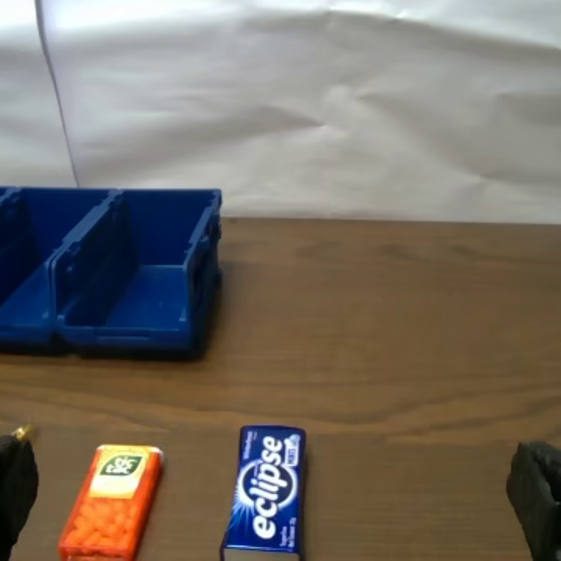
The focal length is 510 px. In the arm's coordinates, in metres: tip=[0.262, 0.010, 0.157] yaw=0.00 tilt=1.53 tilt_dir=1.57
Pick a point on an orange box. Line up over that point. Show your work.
Orange box: at (105, 524)
Where the gripper would land: below the picture
Error right in the picture: about -0.089 m
Error up in the picture: about 0.084 m
Picture right, in the arm's axes = (cos(yaw), sin(yaw)) = (cos(0.00), sin(0.00)) = (1.000, 0.000)
Picture up, in the arm's axes = (-sin(yaw), cos(yaw)) = (0.000, 1.000)
Move = error right * picture right + error up * picture up = -0.089 * (1.000, 0.000) + 0.084 * (0.000, 1.000) = (-0.089, 0.084) m
New position = tip + move = (0.262, 0.010) + (-0.089, 0.084) = (0.173, 0.094) m
Distance to move = sqrt((-0.089)^2 + 0.084^2) = 0.122 m
Lined up before the move (within 0.02 m)? 0.122 >= 0.02, so no
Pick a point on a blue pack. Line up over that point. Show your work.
Blue pack: at (265, 532)
Where the gripper would land: below the picture
Error right in the picture: about -0.008 m
Error up in the picture: about 0.072 m
Picture right, in the arm's axes = (cos(yaw), sin(yaw)) = (cos(0.00), sin(0.00)) = (1.000, 0.000)
Picture up, in the arm's axes = (-sin(yaw), cos(yaw)) = (0.000, 1.000)
Move = error right * picture right + error up * picture up = -0.008 * (1.000, 0.000) + 0.072 * (0.000, 1.000) = (-0.008, 0.072) m
New position = tip + move = (0.262, 0.010) + (-0.008, 0.072) = (0.254, 0.082) m
Distance to move = sqrt((-0.008)^2 + 0.072^2) = 0.072 m
Lined up before the move (within 0.02 m)? 0.072 >= 0.02, so no
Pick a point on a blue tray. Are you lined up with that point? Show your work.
Blue tray: at (81, 273)
Where the gripper would land: below the picture
Error right in the picture: about -0.156 m
Error up in the picture: about 0.266 m
Picture right, in the arm's axes = (cos(yaw), sin(yaw)) = (cos(0.00), sin(0.00)) = (1.000, 0.000)
Picture up, in the arm's axes = (-sin(yaw), cos(yaw)) = (0.000, 1.000)
Move = error right * picture right + error up * picture up = -0.156 * (1.000, 0.000) + 0.266 * (0.000, 1.000) = (-0.156, 0.266) m
New position = tip + move = (0.262, 0.010) + (-0.156, 0.266) = (0.106, 0.276) m
Distance to move = sqrt((-0.156)^2 + 0.266^2) = 0.308 m
Lined up (within 0.02 m)? 0.308 >= 0.02, so no
